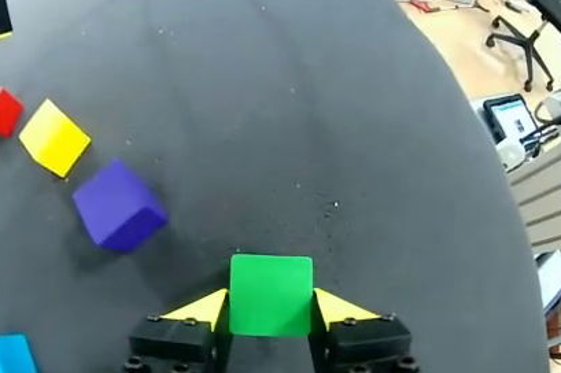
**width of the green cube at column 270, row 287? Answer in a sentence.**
For the green cube at column 270, row 287, the width is 0.031 metres.

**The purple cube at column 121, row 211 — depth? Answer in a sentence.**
The purple cube at column 121, row 211 has a depth from the camera of 0.111 metres.

